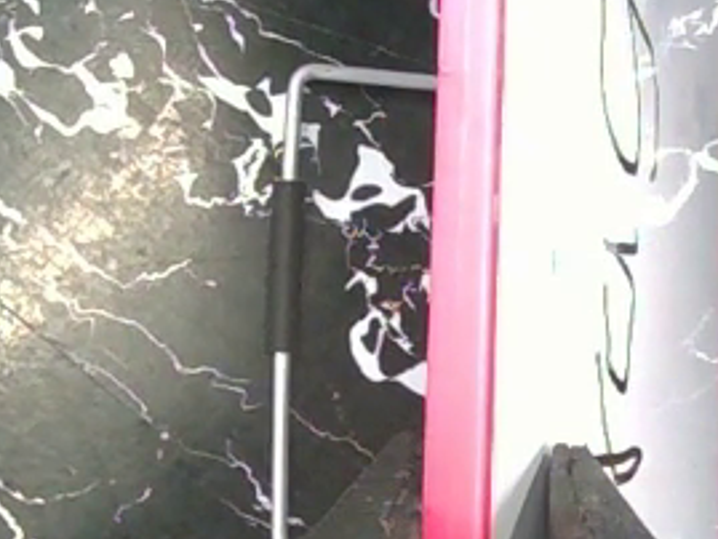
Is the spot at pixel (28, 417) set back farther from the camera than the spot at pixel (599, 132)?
yes
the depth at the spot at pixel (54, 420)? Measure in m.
roughly 0.346 m
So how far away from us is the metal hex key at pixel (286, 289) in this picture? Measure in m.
roughly 0.361 m
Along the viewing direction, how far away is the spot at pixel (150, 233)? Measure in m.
roughly 0.356 m
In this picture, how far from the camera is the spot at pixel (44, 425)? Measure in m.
roughly 0.345 m
